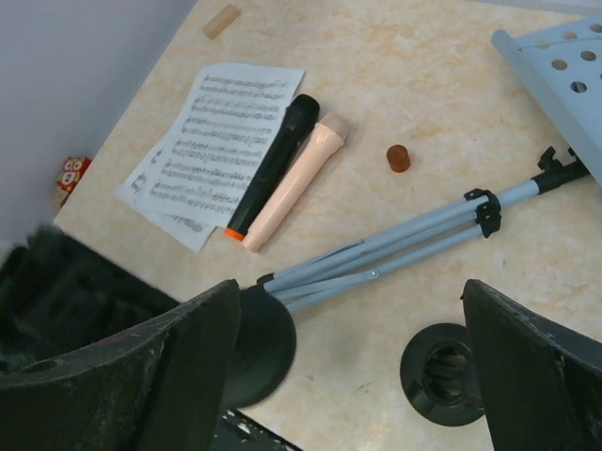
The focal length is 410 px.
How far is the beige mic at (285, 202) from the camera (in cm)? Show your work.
Actual size ~ 22.9 cm
Edge pixels: (254, 251), (341, 116)
Apparent size = sqrt((341 - 254)**2 + (251 - 116)**2) = 161 px
Distance = focal length * actual size / apparent size = 410 * 22.9 / 161 = 58.3 cm
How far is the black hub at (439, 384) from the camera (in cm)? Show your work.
Actual size ~ 11.0 cm
Edge pixels: (428, 327), (448, 426)
Apparent size = sqrt((448 - 428)**2 + (426 - 327)**2) = 101 px
Distance = focal length * actual size / apparent size = 410 * 11.0 / 101 = 44.7 cm
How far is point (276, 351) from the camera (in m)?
0.374
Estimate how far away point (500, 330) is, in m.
0.109
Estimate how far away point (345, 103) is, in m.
0.645
